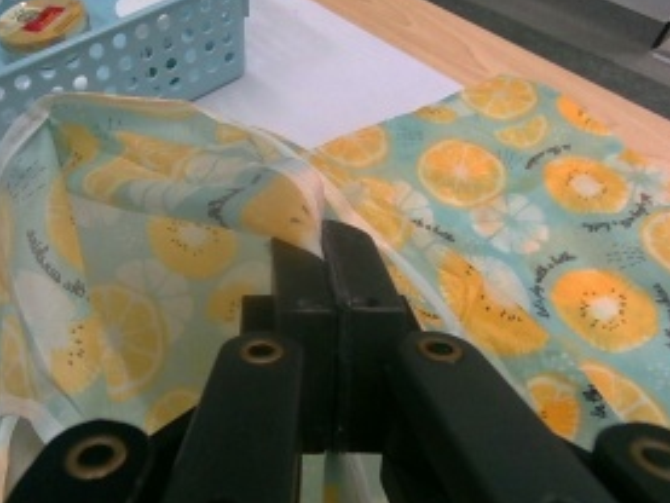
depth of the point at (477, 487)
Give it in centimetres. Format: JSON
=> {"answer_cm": 5.3}
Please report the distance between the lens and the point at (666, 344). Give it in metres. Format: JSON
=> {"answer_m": 0.274}
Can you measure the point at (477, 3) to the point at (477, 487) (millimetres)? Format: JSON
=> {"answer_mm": 1850}
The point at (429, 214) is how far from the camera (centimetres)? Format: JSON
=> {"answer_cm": 31.3}
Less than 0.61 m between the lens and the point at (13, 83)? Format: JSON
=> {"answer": true}
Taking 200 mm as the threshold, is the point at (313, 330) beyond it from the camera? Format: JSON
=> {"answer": false}
